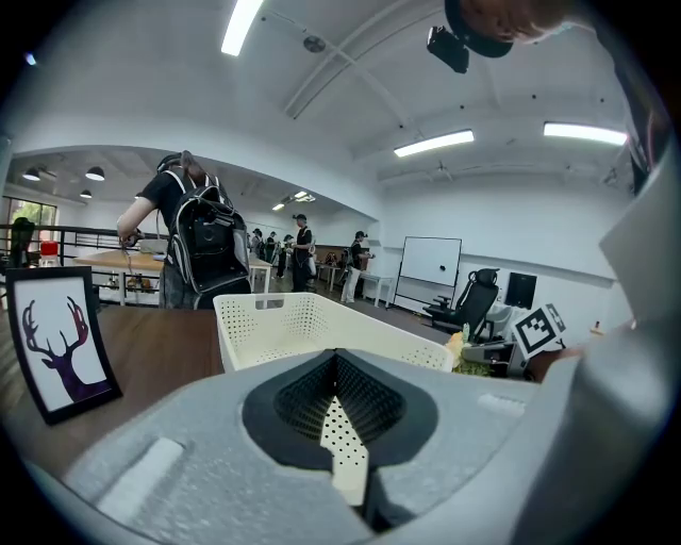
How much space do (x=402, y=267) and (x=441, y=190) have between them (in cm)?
192.0

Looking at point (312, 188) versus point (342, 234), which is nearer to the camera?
point (312, 188)

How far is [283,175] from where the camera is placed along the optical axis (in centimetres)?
236.4

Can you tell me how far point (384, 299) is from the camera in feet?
12.829

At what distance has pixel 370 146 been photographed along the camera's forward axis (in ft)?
9.244

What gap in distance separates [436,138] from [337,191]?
6.503ft

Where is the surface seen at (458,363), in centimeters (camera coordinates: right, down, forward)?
(25.0, 19.3, 25.6)

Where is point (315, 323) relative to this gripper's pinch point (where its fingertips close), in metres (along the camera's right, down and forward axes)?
(-0.063, 0.090, 0.306)

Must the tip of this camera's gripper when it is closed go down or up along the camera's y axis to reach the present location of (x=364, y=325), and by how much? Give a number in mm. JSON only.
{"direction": "down", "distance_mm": 61}

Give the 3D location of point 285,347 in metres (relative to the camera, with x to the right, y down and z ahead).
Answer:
(-0.129, 0.200, 0.379)

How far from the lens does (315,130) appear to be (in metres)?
2.501

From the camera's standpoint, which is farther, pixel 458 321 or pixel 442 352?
pixel 458 321

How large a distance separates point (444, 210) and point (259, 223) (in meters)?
5.140

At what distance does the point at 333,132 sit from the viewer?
8.514 feet

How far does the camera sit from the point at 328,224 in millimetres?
5457

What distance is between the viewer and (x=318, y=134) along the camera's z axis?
2.560m

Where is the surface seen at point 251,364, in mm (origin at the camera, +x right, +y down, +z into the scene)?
(-180, 203, 292)

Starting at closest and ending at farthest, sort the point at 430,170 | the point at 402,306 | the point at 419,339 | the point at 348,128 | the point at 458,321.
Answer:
the point at 419,339 < the point at 458,321 < the point at 348,128 < the point at 430,170 < the point at 402,306

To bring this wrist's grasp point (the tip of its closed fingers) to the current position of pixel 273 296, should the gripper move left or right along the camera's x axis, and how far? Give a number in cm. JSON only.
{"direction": "left", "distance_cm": 15.5}

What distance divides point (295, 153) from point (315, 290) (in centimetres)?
321.2

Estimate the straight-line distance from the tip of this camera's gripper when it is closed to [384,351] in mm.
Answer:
213

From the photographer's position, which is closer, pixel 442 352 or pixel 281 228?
pixel 442 352

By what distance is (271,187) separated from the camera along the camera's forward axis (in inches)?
183.88

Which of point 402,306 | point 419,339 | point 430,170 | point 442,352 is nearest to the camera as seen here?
point 442,352

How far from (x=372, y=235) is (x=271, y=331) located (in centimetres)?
405.2

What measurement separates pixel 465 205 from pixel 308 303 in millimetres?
3643

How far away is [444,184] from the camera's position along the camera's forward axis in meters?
2.844
